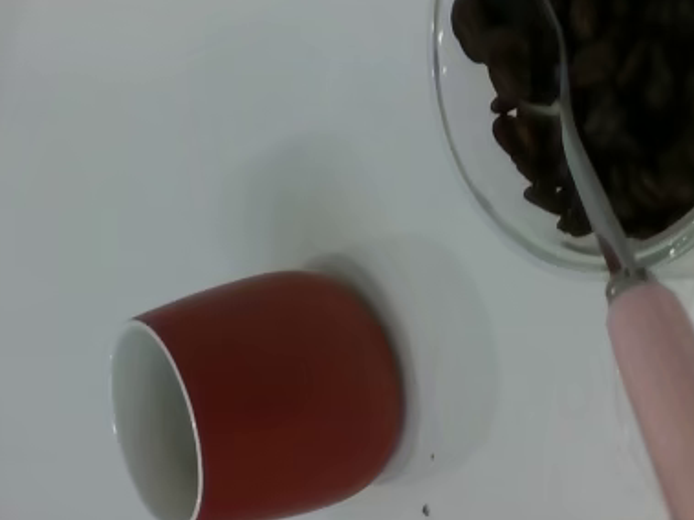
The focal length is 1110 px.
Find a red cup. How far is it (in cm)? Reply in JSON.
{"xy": [259, 387], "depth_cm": 37.6}
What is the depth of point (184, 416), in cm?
43.0
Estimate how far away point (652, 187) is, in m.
0.226
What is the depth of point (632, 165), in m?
0.229
